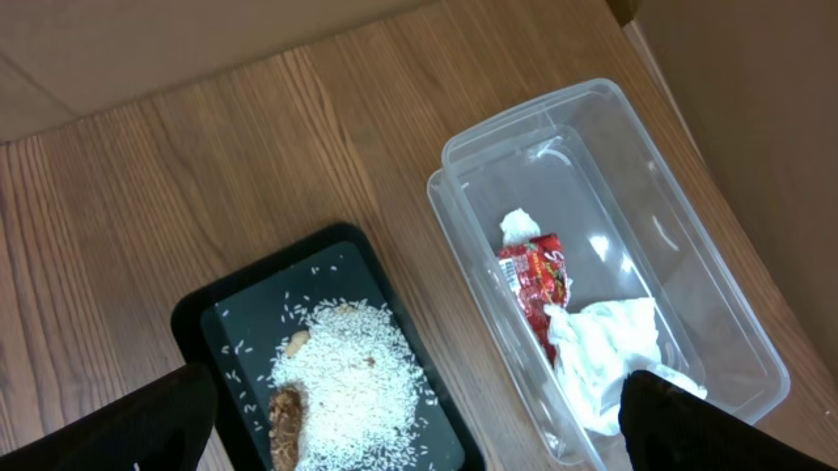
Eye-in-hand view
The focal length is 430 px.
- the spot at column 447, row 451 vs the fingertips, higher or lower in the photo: lower
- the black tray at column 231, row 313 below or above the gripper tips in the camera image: above
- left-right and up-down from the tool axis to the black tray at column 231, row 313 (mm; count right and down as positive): -179, 169
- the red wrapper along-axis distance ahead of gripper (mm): 286
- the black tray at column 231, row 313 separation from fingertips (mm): 356
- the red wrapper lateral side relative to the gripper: right
